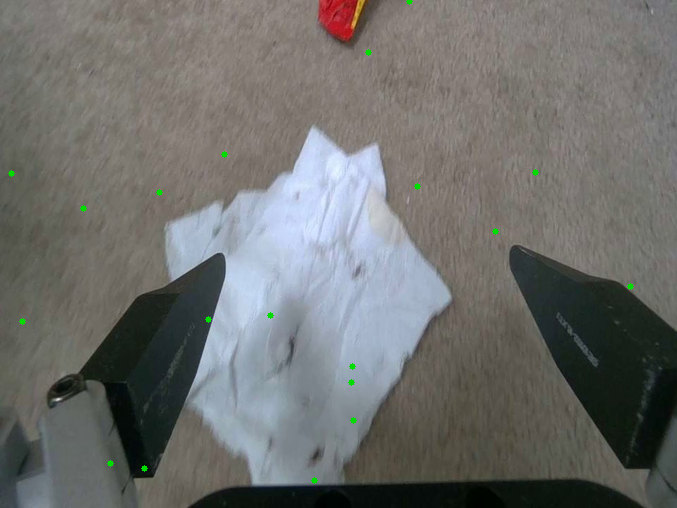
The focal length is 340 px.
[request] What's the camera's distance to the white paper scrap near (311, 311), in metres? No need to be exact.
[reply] 0.17m
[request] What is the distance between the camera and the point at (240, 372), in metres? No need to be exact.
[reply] 0.16m
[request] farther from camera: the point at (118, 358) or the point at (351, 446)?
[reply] the point at (351, 446)
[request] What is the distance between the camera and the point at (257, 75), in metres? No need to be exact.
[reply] 0.22m
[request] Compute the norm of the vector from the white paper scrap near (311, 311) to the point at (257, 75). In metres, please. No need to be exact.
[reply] 0.13m
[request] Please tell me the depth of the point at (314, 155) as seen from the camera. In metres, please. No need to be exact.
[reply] 0.18m
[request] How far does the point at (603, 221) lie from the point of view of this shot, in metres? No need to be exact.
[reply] 0.19m
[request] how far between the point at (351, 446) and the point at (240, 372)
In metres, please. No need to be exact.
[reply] 0.06m
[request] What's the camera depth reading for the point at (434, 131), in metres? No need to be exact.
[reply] 0.21m
